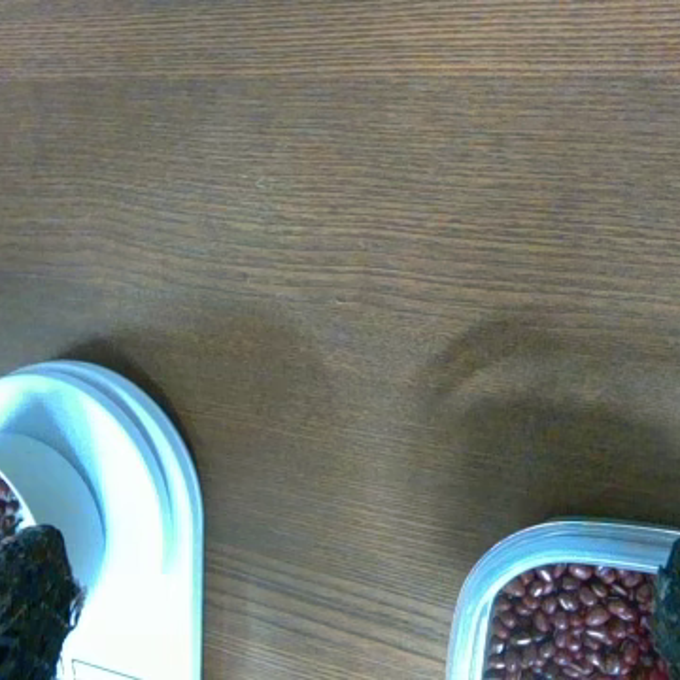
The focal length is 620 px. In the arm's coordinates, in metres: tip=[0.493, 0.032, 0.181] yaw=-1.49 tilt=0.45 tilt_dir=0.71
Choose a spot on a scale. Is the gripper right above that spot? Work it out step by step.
Scale: at (65, 403)
Spot straight below the gripper: (490, 390)
Error right in the image: about -0.199 m
Error up in the image: about -0.010 m
Image right, in the arm's axes = (cos(yaw), sin(yaw)) = (cos(-1.49), sin(-1.49)) = (0.081, -0.997)
Image up, in the arm's axes = (-sin(yaw), cos(yaw)) = (0.997, 0.081)
Move = error right * image right + error up * image up = -0.199 * (0.081, -0.997) + (-0.010) * (0.997, 0.081) = (-0.026, 0.198) m
Target = tip + move = (0.493, 0.032) + (-0.026, 0.198) = (0.467, 0.230) m
Length of the move = sqrt((-0.026)^2 + 0.198^2) = 0.200 m
Lined up (within 0.02 m)? 0.200 >= 0.02, so no
